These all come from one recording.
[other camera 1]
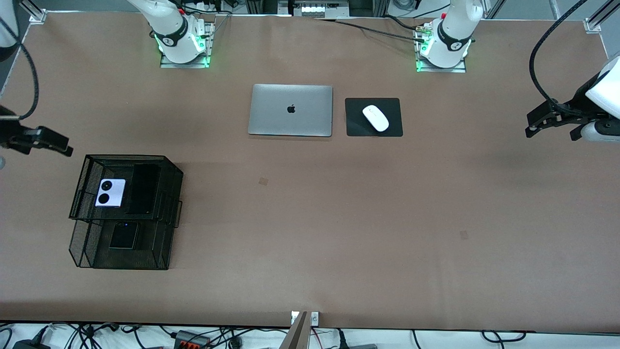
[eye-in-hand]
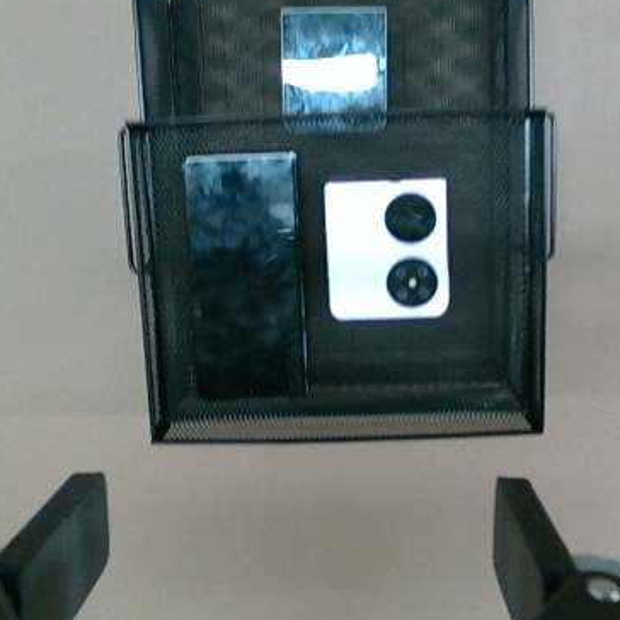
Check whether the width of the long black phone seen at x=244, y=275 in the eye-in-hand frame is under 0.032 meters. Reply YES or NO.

NO.

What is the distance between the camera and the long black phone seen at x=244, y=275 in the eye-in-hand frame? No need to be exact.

0.42 meters.

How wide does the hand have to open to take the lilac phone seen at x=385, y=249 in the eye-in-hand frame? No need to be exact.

0.08 meters.

